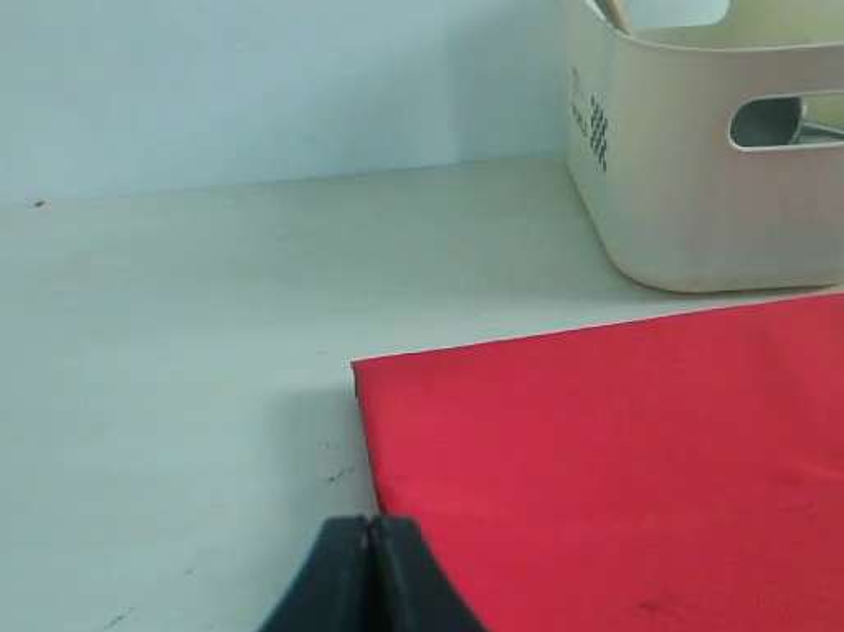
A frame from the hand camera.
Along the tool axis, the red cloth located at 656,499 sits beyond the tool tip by 7.8 inches.
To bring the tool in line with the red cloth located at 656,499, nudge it right.
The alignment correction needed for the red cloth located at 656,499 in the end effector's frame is 4.7 inches right and 4.0 inches down.
